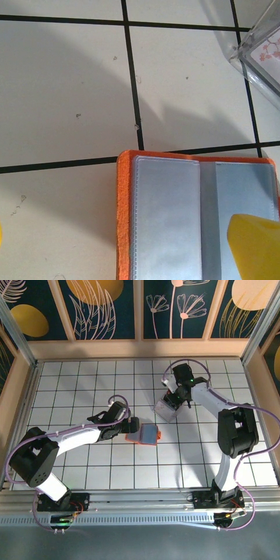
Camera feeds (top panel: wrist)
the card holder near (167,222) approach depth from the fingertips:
4 centimetres.
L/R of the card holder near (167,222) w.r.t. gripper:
Right.
